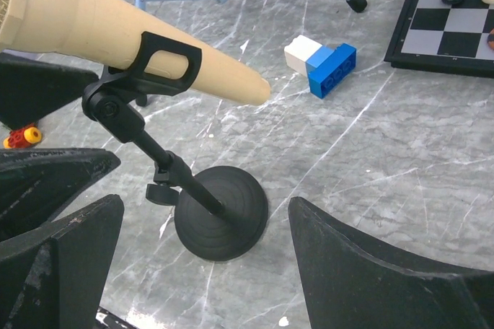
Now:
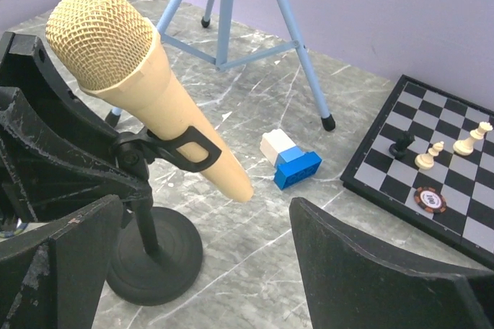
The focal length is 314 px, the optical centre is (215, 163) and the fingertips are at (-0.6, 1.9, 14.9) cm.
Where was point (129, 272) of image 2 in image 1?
[201, 235]
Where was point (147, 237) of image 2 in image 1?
[205, 202]
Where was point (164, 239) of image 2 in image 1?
[223, 195]
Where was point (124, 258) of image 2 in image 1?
[193, 224]
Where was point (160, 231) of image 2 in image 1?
[215, 190]
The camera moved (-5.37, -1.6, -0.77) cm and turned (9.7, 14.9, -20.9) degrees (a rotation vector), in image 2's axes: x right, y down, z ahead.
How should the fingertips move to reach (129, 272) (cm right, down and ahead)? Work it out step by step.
Match in image 1: (201, 235)
Lens distortion: small
With the camera's turn undone = (201, 235) rotated by (-9.7, -14.9, 20.9) degrees = (76, 272)
Parallax in x = 76 - 129 = -53 px
Pixels from centre = 76 - 215 = -139 px
Depth = (focal length · move right - pixels from centre · move ahead) / parallax = (314 · (-5.37) - (-139) · (-0.77)) / (-53) = (-1686.18 - 107.03) / (-53) = -1793.21 / (-53) = 33.8 cm
Right of the camera = (x - centre x) · depth / focal length = (129 - 215) · 33.8 / 314 = -9.3 cm
Down from the camera = (y - centre y) · depth / focal length = (272 - 163) · 33.8 / 314 = 11.7 cm
Offset = (right, down, depth) - fingertips = (-9.3, 11.7, 33.8) - (-0.6, 1.9, 14.9) = (-8.7, 9.8, 18.9) cm
If I closed now, would that point be between the fingertips? no
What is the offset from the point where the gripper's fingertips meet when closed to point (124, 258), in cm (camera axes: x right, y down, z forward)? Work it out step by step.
Match in image 1: (193, 224)
Lens distortion: small
With the camera's turn undone = (193, 224) rotated by (-9.7, -14.9, 20.9) degrees = (72, 257)
Parallax in x = 72 - 124 = -52 px
Pixels from centre = 72 - 215 = -143 px
Depth = (focal length · move right - pixels from centre · move ahead) / parallax = (314 · (-5.37) - (-143) · (-0.77)) / (-52) = (-1686.18 - 110.11) / (-52) = -1796.29 / (-52) = 34.5 cm
Right of the camera = (x - centre x) · depth / focal length = (124 - 215) · 34.5 / 314 = -10.0 cm
Down from the camera = (y - centre y) · depth / focal length = (258 - 163) · 34.5 / 314 = 10.4 cm
Offset = (right, down, depth) - fingertips = (-10.0, 10.4, 34.5) - (-0.6, 1.9, 14.9) = (-9.4, 8.5, 19.6) cm
If I closed now, would that point be between the fingertips? no
